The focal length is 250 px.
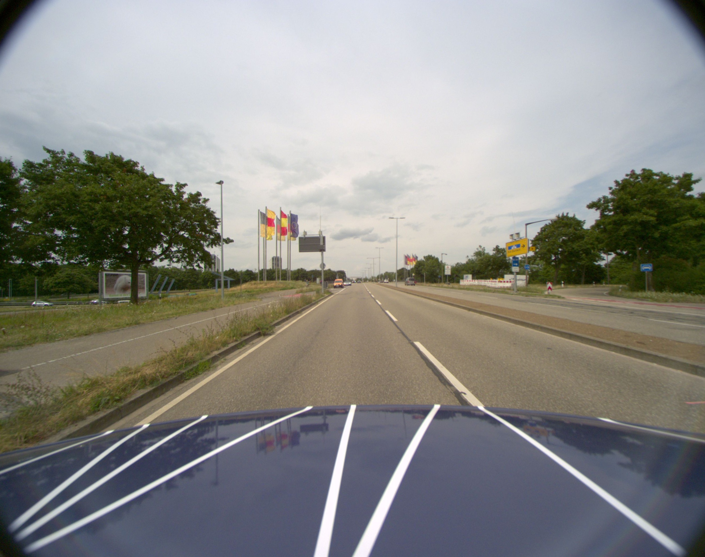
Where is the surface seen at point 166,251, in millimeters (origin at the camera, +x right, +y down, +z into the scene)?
(-18568, -2920, 24505)

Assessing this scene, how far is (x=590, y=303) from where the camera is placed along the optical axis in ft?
49.5

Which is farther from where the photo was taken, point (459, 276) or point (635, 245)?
point (459, 276)

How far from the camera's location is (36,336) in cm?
700

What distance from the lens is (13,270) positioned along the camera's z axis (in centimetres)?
2255

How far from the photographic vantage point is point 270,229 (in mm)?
61720

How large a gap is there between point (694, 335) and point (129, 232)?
33287 millimetres

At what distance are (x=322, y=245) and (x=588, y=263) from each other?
71148 millimetres

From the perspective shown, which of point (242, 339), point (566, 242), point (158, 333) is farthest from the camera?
point (566, 242)

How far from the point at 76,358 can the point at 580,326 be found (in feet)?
40.0

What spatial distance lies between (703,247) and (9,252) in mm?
72253

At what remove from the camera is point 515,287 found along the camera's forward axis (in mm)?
29408

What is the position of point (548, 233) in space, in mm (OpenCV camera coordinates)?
(38191, -9352, 48563)

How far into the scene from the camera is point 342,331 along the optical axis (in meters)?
7.93

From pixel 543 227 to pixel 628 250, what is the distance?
29.0m

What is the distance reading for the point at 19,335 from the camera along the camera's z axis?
7259 millimetres

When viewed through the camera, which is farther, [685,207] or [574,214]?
[574,214]

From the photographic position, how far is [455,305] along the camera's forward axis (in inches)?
506

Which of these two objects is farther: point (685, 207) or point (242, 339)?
point (685, 207)

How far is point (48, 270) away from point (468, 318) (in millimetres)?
34681

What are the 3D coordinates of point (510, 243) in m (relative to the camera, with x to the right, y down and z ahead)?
(14.54, -3.56, 23.01)

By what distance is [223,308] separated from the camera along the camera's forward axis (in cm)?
1333

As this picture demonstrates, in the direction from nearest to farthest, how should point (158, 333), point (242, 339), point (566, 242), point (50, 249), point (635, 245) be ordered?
point (242, 339) → point (158, 333) → point (50, 249) → point (635, 245) → point (566, 242)
